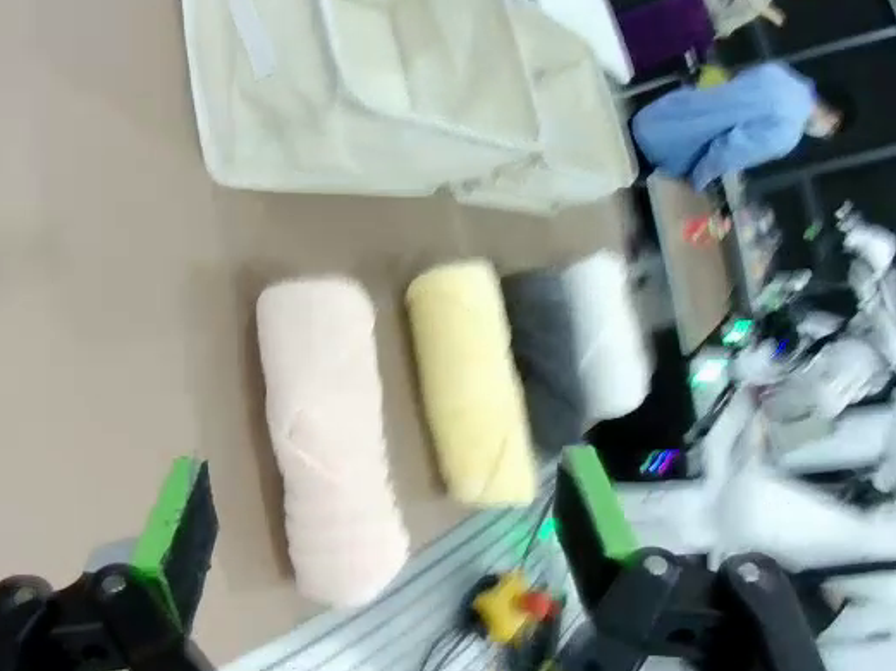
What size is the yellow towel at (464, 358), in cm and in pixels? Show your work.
True size ≈ 20.8 cm
Opposite edges: (446, 265), (494, 504)
Size in the image = √((494 - 446)² + (504 - 265)²) = 244 px
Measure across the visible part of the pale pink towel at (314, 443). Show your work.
True size ≈ 7.3 cm
Opposite edges: (273, 450), (382, 434)
Size in the image = √((382 - 273)² + (450 - 434)²) = 110 px
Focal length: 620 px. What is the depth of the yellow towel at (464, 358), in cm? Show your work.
Depth = focal length × true size / size in the image = 620 × 20.8 / 244 = 52.9 cm
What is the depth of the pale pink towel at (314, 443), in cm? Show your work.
Depth = focal length × true size / size in the image = 620 × 7.3 / 110 = 41.1 cm
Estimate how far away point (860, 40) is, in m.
2.981
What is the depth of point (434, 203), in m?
0.625
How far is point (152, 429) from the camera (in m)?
0.349
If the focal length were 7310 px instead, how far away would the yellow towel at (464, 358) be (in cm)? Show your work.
Depth = focal length × true size / size in the image = 7310 × 20.8 / 244 = 623.1 cm
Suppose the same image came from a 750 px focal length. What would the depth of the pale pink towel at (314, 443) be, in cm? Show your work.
Depth = focal length × true size / size in the image = 750 × 7.3 / 110 = 49.8 cm
